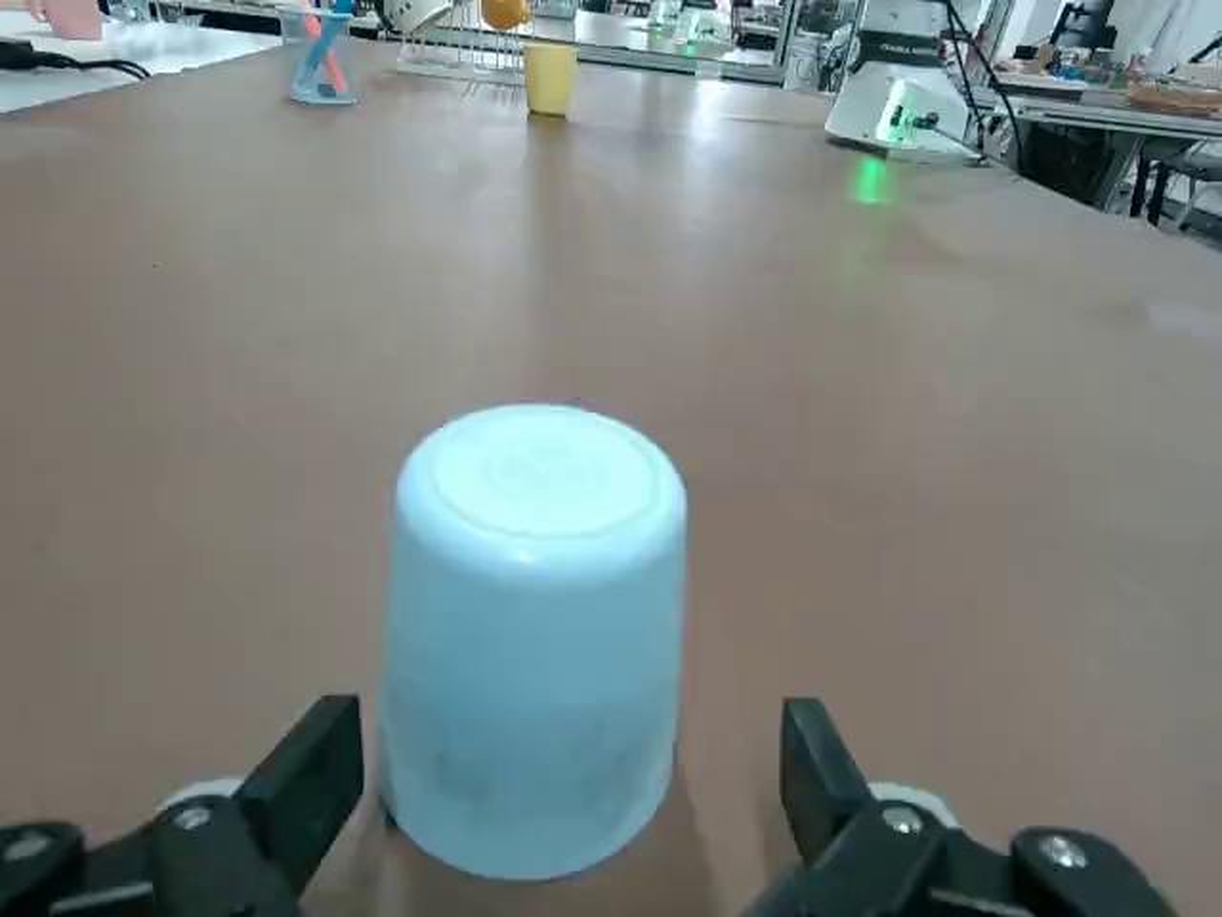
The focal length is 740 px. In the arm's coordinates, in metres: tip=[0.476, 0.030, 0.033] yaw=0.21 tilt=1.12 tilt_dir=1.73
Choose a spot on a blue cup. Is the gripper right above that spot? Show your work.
Blue cup: pixel (539, 629)
Spot straight below the gripper: (575, 709)
Gap right in the picture ≈ -0.008 m
Gap up in the picture ≈ -0.010 m (as if seen from straight overhead; perspective puts the point's pixel above the landing spot)
Picture right, in the arm's axes = (cos(yaw), sin(yaw)) = (cos(0.21), sin(0.21)) = (0.978, 0.208)
Picture up, in the arm's axes = (-sin(yaw), cos(yaw)) = (-0.208, 0.978)
Move = gap right · picture right + gap up · picture up = -0.008 · (0.978, 0.208) + (-0.010) · (-0.208, 0.978) = (-0.006, -0.011) m
Goal = tip + move = (0.476, 0.030) + (-0.006, -0.011) = (0.470, 0.019) m
Distance to move = √((-0.006)² + (-0.011)²) = 0.013 m
Lined up (within 0.02 m)? 0.013 < 0.02, so yes
